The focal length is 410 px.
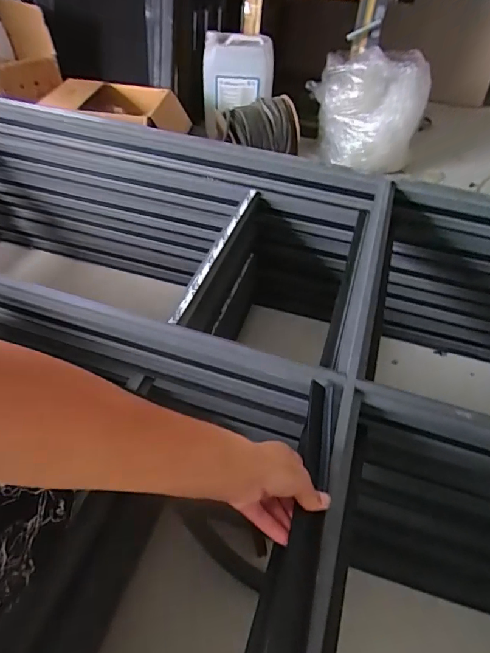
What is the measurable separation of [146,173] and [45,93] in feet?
2.794

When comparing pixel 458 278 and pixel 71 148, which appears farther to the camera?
pixel 71 148

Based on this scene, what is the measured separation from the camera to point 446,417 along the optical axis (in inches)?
20.07

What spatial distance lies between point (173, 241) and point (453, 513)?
914 millimetres

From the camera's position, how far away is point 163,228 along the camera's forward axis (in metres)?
1.147

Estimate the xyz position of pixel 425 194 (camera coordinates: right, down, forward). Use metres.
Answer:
(0.398, -0.291, 0.898)

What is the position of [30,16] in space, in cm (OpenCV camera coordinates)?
(-79.8, -115.4, 152.0)

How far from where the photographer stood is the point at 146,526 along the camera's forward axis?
0.606 metres

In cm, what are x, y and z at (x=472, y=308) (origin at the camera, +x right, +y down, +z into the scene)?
(55.5, -4.4, 99.8)

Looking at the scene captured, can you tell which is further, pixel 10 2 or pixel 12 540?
pixel 10 2

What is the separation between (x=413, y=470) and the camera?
1.884ft

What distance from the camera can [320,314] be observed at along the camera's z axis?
3.737ft

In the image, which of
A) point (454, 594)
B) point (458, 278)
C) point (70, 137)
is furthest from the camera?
point (70, 137)

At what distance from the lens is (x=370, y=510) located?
2.068 ft

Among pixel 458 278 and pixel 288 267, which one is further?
pixel 288 267

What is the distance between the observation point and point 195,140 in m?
0.995

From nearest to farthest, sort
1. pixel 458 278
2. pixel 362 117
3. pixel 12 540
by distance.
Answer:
pixel 12 540 → pixel 458 278 → pixel 362 117

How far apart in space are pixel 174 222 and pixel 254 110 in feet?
2.256

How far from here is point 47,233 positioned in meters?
1.269

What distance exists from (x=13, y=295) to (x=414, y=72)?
1.490 meters

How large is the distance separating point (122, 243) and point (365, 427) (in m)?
0.927

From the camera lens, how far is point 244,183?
101.1 cm

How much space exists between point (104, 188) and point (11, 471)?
3.329 feet
